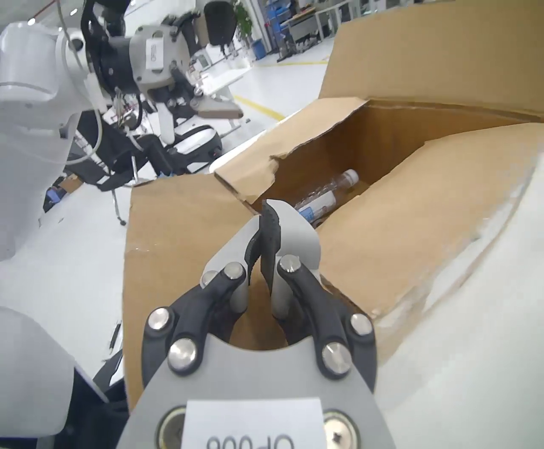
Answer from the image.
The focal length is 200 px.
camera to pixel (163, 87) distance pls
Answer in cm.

It's about 20.8 cm away.

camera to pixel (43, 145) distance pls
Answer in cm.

It's about 25.6 cm away.

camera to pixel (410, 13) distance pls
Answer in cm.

It's about 23.1 cm away.

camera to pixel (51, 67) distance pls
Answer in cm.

It's about 19.8 cm away.

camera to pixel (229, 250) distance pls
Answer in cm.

It's about 9.9 cm away.

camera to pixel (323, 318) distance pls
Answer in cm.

It's about 6.7 cm away.

